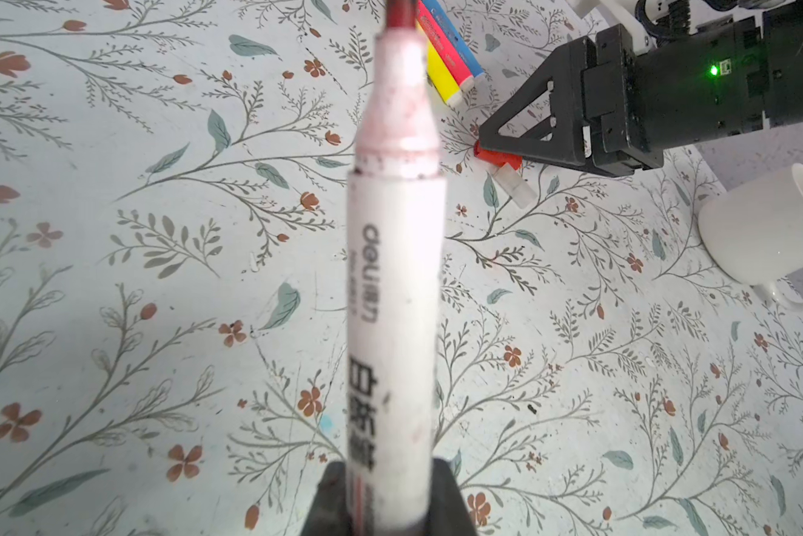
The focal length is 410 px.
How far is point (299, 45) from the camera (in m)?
0.306
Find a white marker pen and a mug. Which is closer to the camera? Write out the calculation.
White marker pen: pixel (395, 179), depth ≈ 5.5 cm
Mug: pixel (774, 225), depth ≈ 37.9 cm
Depths: 5.5 < 37.9
Closer: white marker pen
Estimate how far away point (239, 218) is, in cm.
22.9
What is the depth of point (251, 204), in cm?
23.5
